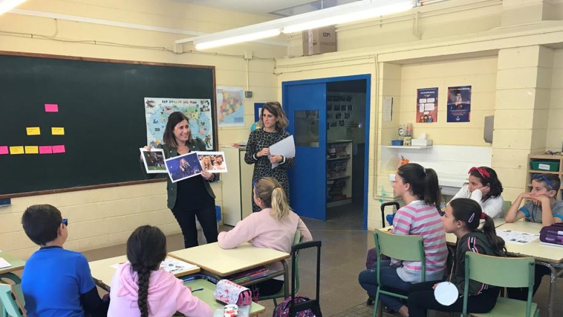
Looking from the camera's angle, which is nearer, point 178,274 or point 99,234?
point 178,274

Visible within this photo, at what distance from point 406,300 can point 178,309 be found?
1686 mm

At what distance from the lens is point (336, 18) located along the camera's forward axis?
140 inches

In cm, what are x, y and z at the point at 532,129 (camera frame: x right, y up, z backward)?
(258, 30, -428)

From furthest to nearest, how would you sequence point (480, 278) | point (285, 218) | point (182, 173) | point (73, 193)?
point (73, 193), point (182, 173), point (285, 218), point (480, 278)

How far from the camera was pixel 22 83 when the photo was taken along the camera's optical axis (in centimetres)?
443

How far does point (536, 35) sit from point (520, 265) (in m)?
3.00

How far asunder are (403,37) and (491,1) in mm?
1132

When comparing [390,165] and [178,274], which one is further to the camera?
[390,165]

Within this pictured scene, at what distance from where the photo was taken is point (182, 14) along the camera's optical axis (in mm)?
5624

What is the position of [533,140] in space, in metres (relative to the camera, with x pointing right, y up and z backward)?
(2.61, 0.18, -4.33)

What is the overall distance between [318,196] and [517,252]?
3935mm

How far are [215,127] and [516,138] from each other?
3770 millimetres

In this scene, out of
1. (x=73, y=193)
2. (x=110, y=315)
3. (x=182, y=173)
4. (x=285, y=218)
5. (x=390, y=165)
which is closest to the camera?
(x=110, y=315)

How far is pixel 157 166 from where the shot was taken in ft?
11.3

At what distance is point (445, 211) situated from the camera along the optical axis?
8.74 feet

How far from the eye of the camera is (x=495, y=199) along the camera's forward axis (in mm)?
3502

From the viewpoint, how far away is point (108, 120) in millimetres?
5024

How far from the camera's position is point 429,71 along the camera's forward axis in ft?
18.0

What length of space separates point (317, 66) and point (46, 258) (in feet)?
16.2

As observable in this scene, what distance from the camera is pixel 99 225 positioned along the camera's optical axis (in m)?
5.03

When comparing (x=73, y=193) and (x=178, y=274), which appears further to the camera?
(x=73, y=193)

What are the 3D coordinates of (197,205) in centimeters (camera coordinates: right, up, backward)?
(-68, -38, -342)
